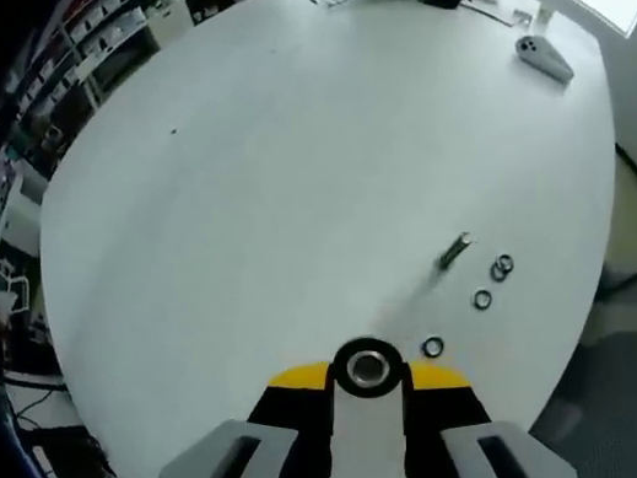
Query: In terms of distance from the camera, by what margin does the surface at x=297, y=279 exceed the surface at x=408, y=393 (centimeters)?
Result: 15.2 cm.
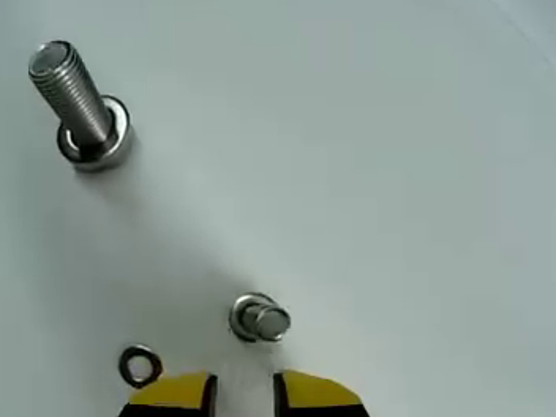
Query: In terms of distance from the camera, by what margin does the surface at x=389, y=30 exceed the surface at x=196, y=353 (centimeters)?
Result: 7.7 cm.
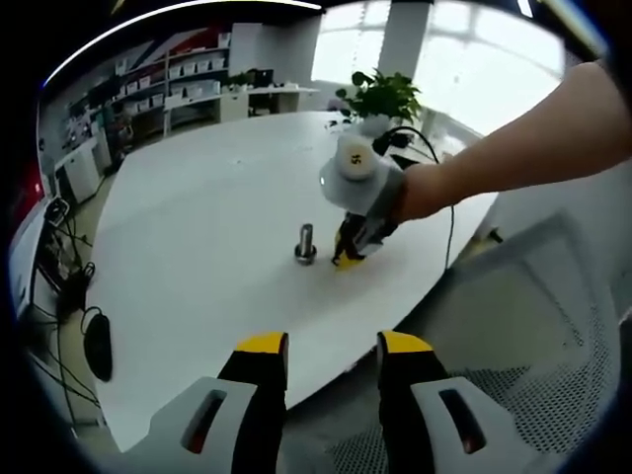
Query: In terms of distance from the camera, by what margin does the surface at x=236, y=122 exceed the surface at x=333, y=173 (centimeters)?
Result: 69.5 cm.
